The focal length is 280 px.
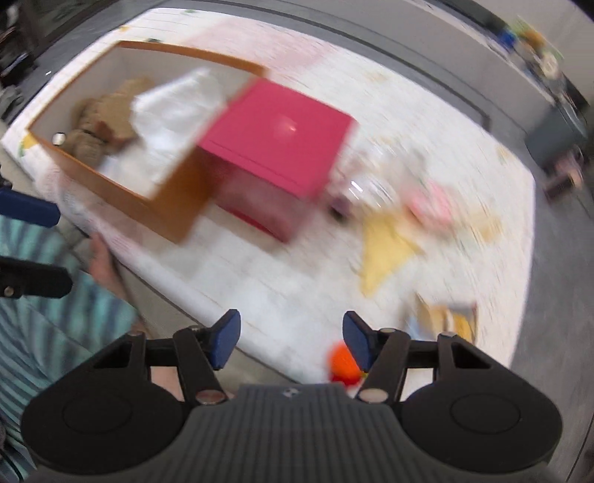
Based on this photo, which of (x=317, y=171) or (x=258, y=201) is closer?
(x=317, y=171)

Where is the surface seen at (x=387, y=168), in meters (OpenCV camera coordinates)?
(0.110, -0.099, 0.307)

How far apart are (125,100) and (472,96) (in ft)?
5.278

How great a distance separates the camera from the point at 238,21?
48.4 centimetres

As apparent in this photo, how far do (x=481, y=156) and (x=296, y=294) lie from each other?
44.2cm

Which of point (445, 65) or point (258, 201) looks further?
point (445, 65)

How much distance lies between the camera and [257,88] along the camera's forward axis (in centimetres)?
25.6

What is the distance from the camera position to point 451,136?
1.404 feet

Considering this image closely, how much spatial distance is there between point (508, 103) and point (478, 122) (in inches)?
14.90

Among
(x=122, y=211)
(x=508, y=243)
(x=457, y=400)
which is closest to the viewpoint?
(x=457, y=400)

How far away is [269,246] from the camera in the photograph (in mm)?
325

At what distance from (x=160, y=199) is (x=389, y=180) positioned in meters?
0.250

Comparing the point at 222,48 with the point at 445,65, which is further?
the point at 445,65

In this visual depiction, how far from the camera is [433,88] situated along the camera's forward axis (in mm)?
1084

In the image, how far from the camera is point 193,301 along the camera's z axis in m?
0.298

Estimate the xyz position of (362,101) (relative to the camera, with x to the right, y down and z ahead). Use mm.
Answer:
(117, -260, 422)

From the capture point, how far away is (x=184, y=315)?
13.01 inches

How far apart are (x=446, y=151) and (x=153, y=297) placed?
515 mm

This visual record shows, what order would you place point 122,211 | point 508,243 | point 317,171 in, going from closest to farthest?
1. point 317,171
2. point 122,211
3. point 508,243

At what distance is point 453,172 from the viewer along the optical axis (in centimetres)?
39.9

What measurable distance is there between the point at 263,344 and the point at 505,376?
264mm

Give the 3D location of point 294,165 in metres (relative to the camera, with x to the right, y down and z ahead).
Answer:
(0.000, -0.073, 0.230)

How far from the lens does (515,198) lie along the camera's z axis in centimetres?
40.7
